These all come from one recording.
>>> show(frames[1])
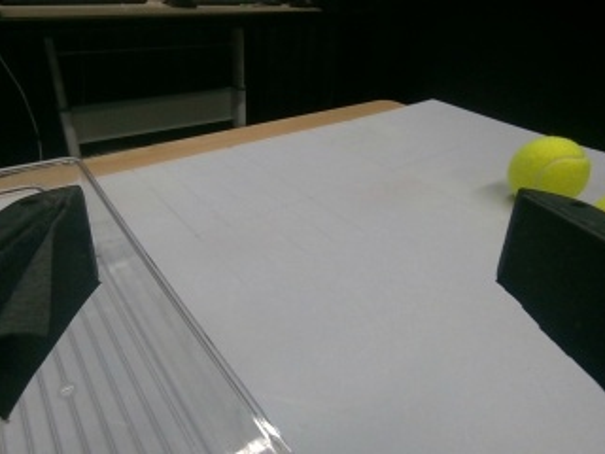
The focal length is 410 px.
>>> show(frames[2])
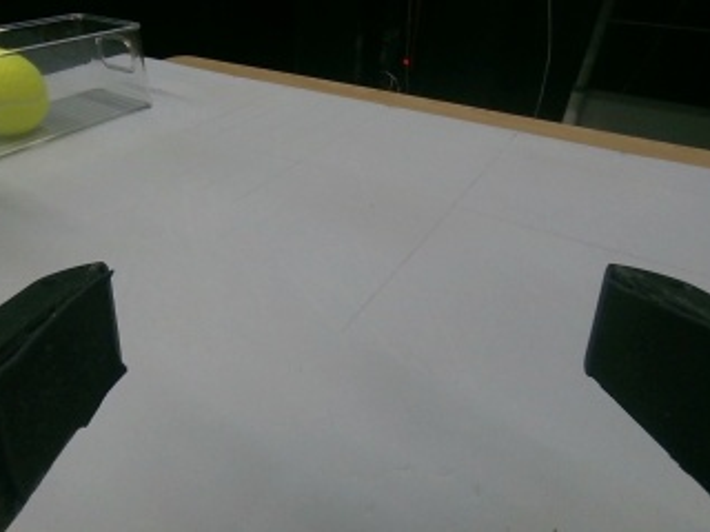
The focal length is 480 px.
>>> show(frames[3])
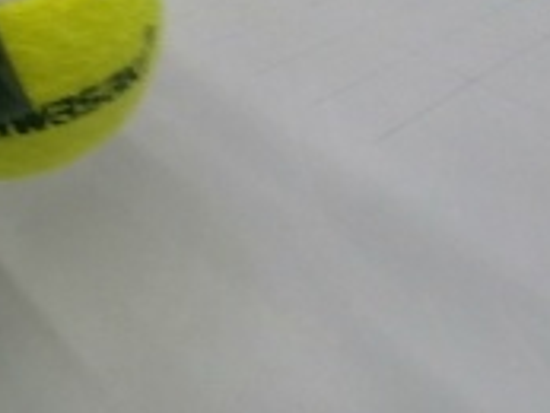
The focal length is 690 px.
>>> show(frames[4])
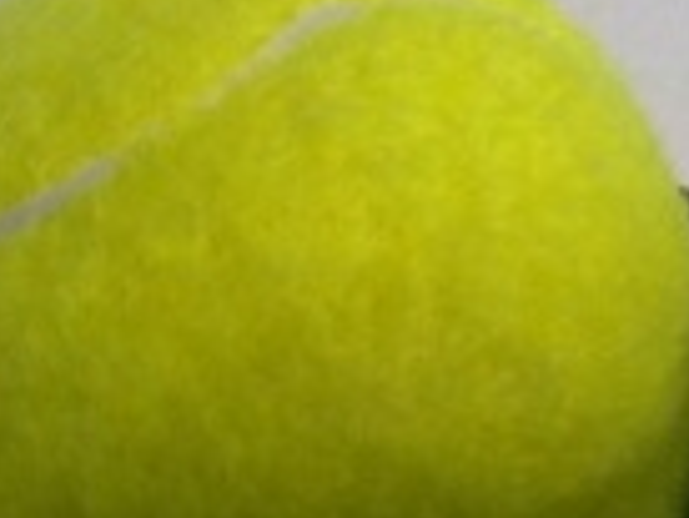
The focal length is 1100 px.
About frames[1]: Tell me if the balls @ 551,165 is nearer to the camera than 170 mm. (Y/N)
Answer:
N
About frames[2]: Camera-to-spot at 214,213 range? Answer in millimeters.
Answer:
About 292 mm.
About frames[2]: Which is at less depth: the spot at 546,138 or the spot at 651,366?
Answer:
The spot at 651,366, by the look of it.
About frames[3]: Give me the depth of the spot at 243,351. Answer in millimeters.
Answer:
The camera is 181 mm from the spot at 243,351.
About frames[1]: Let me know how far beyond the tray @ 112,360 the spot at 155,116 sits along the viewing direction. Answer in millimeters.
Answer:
1351 mm farther.
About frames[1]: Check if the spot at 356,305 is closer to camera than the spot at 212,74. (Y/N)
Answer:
Y
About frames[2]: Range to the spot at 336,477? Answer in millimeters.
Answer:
Depth: 160 mm.
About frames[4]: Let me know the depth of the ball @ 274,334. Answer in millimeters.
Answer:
56 mm, roughly.
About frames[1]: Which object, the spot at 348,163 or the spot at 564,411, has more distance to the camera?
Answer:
I'd go with the spot at 348,163.
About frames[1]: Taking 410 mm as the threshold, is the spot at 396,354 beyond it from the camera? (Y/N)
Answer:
N
